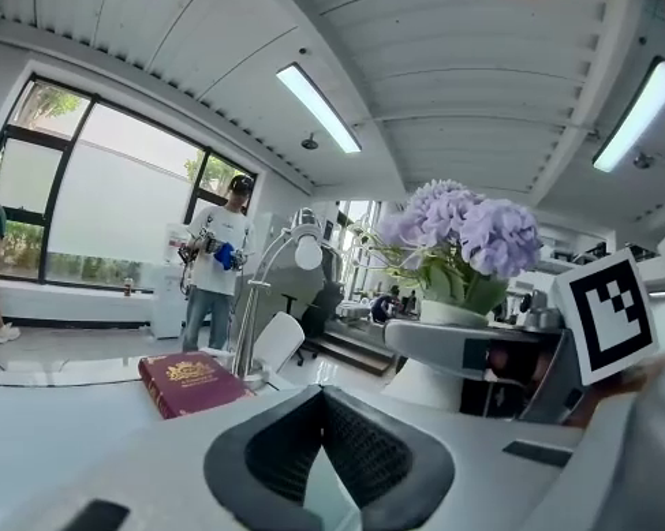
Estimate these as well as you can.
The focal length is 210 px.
Q1. Range to the spot at <359, 313>? No need to be exact. Reply in plain English.
A1. The depth of the spot at <359, 313> is 4.1 m.

Q2. Give a pixel on a flower, and its distance along the optical axis in metres.
A2. <449, 230>, 0.1 m

